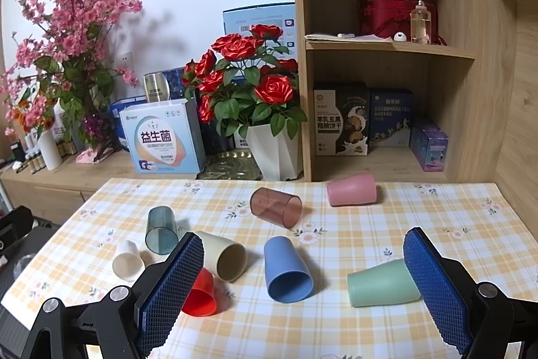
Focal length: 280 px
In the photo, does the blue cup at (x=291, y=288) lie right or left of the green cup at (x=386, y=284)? Left
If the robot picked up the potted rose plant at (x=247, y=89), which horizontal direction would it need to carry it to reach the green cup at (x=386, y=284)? Right
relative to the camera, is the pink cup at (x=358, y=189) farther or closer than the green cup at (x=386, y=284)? Farther
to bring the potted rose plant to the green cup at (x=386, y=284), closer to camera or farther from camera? Closer
